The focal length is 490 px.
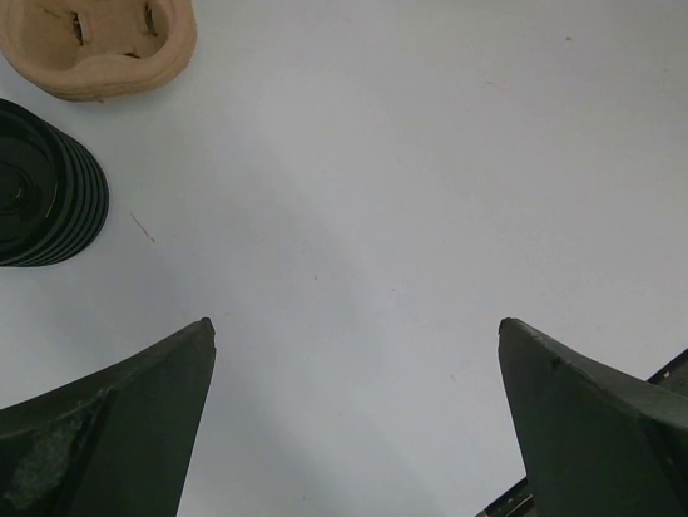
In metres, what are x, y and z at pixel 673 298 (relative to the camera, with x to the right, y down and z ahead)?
(0.256, 0.031, 0.368)

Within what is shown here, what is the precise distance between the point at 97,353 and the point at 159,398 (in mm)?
266

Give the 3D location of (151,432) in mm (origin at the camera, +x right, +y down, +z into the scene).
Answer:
(-41, 37, 105)

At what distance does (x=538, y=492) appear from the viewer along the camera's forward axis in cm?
11.5

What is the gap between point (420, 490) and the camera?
1.169 feet

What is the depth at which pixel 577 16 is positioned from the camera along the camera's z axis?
1.189 ft

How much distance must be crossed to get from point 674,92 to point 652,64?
1.09 inches

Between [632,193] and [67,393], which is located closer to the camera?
[67,393]

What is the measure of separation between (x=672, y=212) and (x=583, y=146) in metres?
0.088

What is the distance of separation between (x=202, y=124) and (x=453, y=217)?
18.9 centimetres

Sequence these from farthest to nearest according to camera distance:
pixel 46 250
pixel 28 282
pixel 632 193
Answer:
pixel 632 193
pixel 28 282
pixel 46 250

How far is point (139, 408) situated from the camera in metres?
0.100

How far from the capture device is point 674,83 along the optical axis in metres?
0.367

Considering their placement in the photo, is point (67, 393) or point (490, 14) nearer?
point (67, 393)

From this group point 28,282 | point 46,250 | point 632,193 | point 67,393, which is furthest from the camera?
point 632,193

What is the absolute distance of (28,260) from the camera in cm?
28.4

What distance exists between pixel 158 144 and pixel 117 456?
0.953 feet

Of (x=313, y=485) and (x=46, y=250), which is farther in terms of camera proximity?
(x=313, y=485)

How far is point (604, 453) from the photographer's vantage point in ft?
0.274

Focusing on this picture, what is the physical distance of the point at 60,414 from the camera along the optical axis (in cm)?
8.0

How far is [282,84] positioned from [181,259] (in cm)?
14.1

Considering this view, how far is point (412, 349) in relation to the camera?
35.6 cm

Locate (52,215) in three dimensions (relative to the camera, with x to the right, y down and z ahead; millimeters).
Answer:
(-160, -24, 273)
